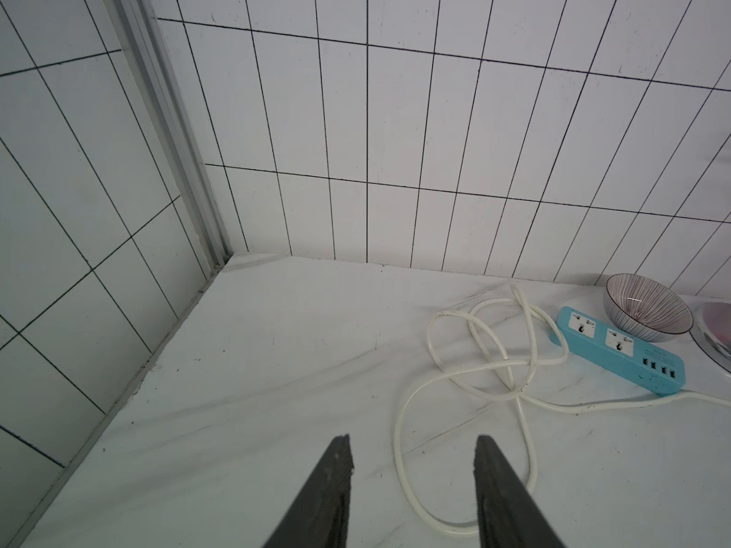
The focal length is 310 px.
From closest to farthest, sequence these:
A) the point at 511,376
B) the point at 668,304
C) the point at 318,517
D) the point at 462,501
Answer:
1. the point at 318,517
2. the point at 462,501
3. the point at 511,376
4. the point at 668,304

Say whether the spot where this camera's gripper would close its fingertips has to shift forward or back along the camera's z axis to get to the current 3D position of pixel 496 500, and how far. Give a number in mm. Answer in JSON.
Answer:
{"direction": "back", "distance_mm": 28}

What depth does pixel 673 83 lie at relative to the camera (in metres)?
0.32

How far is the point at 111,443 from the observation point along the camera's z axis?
12.97 inches

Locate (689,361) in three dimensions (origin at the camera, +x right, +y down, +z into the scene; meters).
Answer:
(0.463, 0.117, 0.380)

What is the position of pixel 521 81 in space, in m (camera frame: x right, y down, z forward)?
(0.185, -0.214, 0.344)

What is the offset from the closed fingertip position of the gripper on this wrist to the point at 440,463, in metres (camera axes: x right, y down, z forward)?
(0.065, 0.130, 0.211)

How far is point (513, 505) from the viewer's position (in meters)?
0.06

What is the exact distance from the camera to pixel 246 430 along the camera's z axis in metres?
0.33

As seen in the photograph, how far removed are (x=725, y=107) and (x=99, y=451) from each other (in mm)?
767

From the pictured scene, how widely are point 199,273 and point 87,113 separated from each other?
0.776ft

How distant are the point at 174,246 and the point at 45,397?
0.21 metres

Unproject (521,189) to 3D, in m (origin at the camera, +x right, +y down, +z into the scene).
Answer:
(0.227, -0.115, 0.421)

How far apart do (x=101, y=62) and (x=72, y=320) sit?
0.25 m

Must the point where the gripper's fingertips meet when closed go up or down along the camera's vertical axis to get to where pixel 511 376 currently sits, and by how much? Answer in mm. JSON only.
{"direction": "down", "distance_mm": 60}

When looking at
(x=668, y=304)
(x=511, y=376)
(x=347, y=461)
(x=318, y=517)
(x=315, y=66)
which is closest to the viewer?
(x=318, y=517)

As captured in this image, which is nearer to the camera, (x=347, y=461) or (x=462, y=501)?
(x=347, y=461)

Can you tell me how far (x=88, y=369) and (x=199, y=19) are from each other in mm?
373

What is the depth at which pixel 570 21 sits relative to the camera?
303mm

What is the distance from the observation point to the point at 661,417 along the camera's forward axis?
0.33 meters

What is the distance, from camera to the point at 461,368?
345mm

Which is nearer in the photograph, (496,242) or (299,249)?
(496,242)

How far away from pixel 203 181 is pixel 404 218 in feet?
0.97

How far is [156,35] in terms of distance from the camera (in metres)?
0.37

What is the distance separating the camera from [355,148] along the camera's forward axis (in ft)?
1.39

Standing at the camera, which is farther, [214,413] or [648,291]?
[648,291]

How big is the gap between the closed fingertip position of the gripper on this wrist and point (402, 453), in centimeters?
25.2
